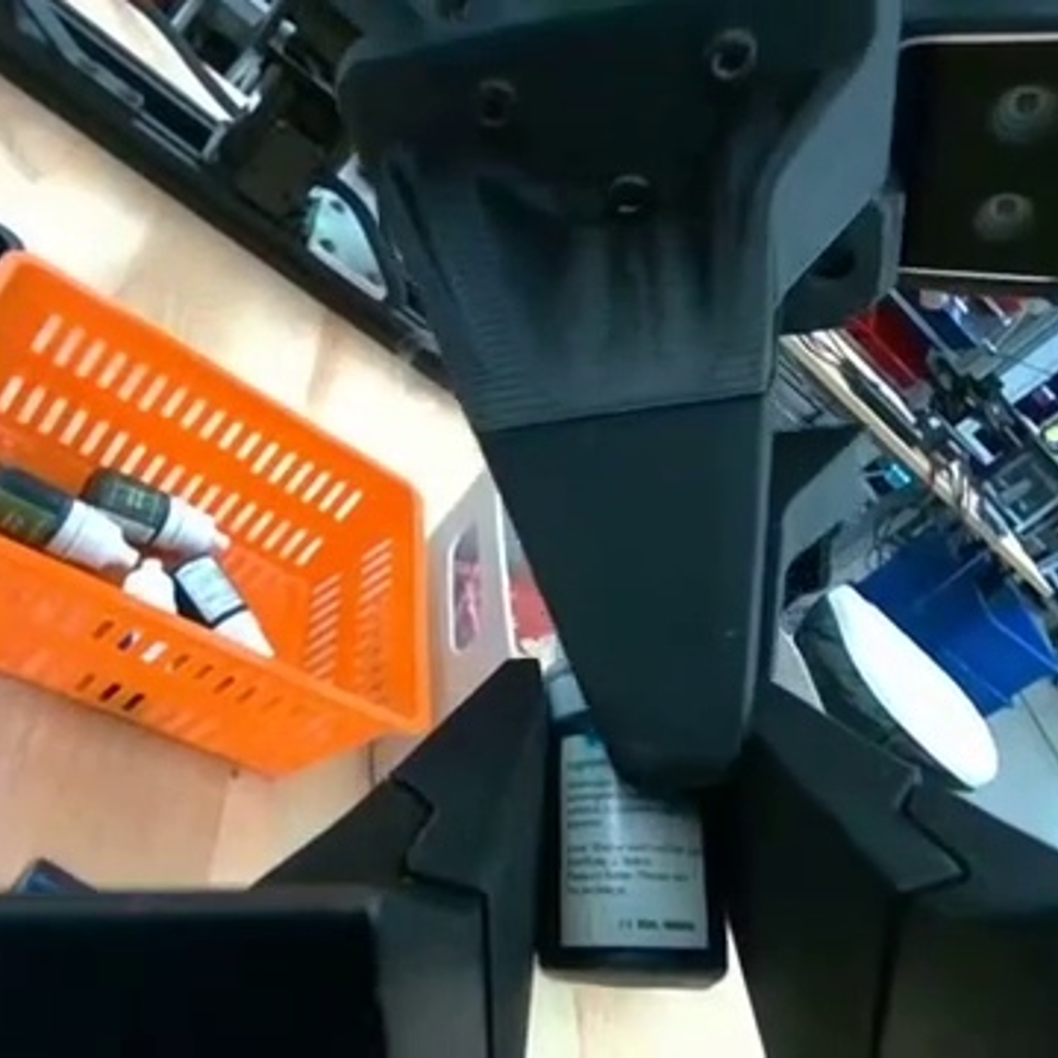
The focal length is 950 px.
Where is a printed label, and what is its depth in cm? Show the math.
Position in the image: (633, 900)
Edges: (563, 843), (702, 840)
Size in pixels = √((702 - 563)² + (843 - 840)²) = 139 px
Real size ≈ 1.3 cm
Depth = focal length · real size / size in pixels = 950 · 1.3 / 139 = 8.9 cm
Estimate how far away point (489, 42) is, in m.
0.094
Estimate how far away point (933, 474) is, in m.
2.439
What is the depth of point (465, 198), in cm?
9.9
